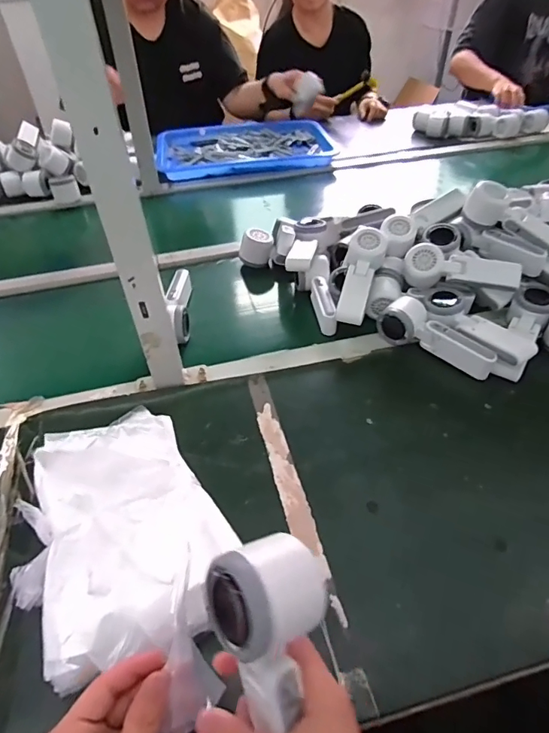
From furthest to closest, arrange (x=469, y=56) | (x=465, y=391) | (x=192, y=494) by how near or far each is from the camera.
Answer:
(x=469, y=56)
(x=465, y=391)
(x=192, y=494)

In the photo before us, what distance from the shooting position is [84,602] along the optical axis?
38.9cm

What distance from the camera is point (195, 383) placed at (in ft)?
2.066

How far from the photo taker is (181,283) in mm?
768

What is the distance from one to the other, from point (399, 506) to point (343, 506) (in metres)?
0.060

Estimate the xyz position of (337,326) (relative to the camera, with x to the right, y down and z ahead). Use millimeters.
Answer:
(97, -62, 706)

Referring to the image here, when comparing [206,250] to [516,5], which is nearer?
[206,250]

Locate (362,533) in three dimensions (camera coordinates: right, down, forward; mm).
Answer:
(92, 173, 475)

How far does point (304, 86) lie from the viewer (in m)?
1.197

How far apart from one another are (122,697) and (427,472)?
0.357m

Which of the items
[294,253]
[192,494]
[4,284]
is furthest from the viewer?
[4,284]

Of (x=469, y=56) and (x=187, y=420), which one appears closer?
(x=187, y=420)

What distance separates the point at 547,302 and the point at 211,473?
0.536 metres

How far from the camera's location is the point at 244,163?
45.20 inches

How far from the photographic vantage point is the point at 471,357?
0.611 metres

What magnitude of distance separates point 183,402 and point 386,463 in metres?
0.266

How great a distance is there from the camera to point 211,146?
1.274m

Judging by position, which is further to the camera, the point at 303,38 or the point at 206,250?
the point at 303,38

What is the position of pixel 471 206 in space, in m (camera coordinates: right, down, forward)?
(0.313, -0.253, 0.724)

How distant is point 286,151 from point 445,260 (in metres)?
0.716

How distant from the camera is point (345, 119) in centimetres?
155.7

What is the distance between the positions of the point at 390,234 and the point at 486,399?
30.7 cm

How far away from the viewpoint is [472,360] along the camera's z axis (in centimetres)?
61.1
